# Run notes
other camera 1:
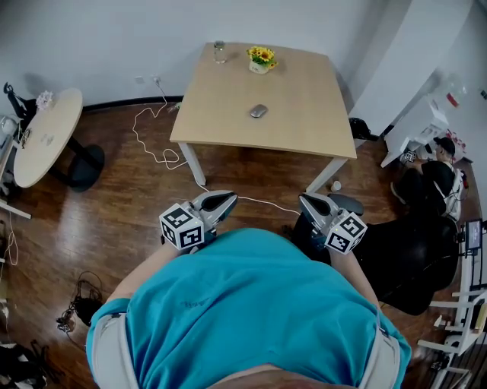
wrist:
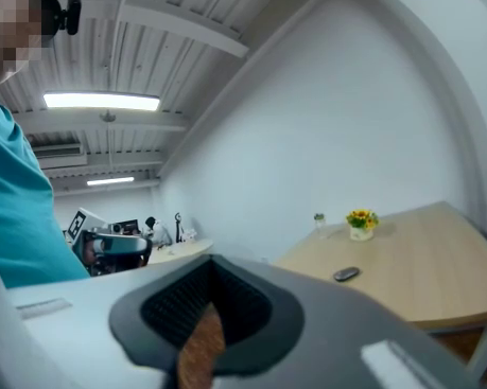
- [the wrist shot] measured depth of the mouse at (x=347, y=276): 0.53 m
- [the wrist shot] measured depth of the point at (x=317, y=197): 1.42 m
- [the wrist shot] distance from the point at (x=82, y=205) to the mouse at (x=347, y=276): 5.70 m
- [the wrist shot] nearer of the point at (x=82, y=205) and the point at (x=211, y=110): the point at (x=211, y=110)
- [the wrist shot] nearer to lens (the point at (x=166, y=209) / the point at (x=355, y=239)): the point at (x=355, y=239)
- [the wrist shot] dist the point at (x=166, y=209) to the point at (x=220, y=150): 3.19 m
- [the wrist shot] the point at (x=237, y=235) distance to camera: 2.33 m
